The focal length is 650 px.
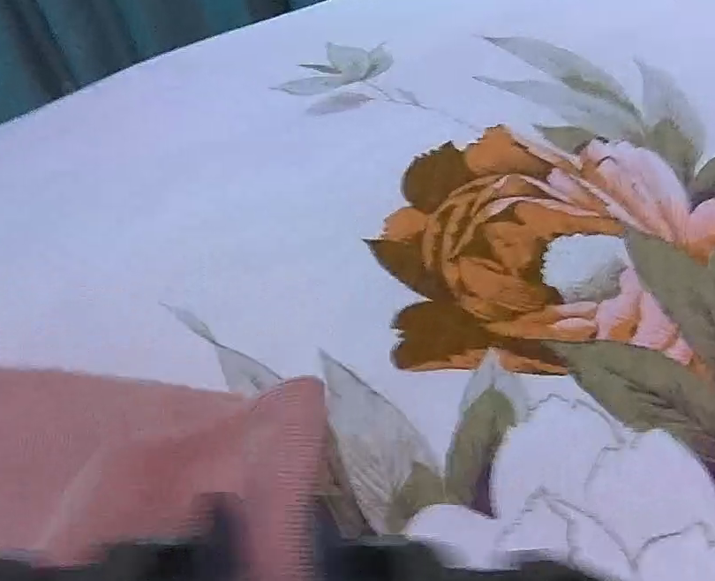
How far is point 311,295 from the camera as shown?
217mm

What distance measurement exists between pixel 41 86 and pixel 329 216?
1.110 m

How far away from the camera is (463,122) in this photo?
26.7cm

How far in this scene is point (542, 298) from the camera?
20.1 cm

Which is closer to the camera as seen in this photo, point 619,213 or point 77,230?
point 619,213

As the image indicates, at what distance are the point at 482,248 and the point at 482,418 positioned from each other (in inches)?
2.60

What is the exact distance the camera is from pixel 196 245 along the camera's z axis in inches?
9.58

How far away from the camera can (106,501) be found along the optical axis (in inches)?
5.47

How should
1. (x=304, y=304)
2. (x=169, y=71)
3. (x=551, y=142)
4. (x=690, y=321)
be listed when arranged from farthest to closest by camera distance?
(x=169, y=71) > (x=551, y=142) > (x=304, y=304) > (x=690, y=321)

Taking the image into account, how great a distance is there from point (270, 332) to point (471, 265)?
0.069 m

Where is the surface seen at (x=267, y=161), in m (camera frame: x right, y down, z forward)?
(-0.037, -0.055, 0.272)

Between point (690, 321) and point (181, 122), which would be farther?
point (181, 122)

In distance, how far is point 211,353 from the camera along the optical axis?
0.205 metres

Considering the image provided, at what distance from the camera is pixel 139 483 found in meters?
0.143

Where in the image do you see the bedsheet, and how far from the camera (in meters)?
[537, 114], 0.265 meters

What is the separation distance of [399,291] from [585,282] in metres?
0.061

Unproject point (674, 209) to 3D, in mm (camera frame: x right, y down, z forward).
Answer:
(114, -31, 216)

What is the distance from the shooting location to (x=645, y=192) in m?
0.224
